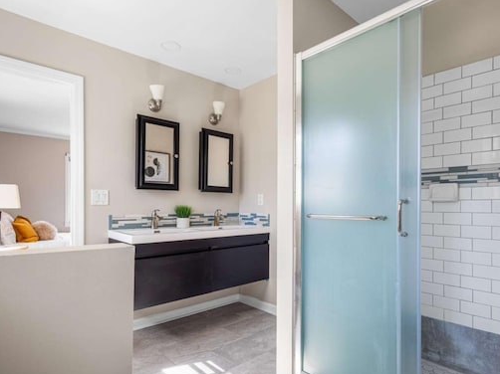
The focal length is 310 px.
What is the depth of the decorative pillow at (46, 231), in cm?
441.4
